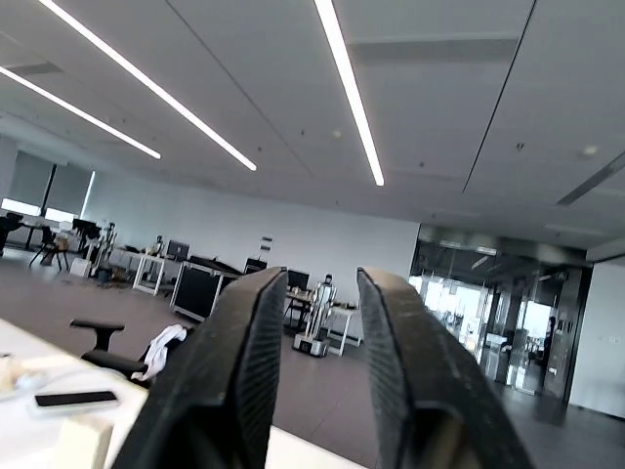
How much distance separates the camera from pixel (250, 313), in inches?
Depth: 2.6 inches.
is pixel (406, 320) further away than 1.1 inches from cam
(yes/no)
Yes.
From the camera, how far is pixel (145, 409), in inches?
It's 2.1 inches away.
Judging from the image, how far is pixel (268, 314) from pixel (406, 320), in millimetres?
33 millimetres or so.
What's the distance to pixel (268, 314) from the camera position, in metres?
It's about 0.073 metres away.
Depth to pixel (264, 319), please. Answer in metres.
Depth: 0.071 metres.
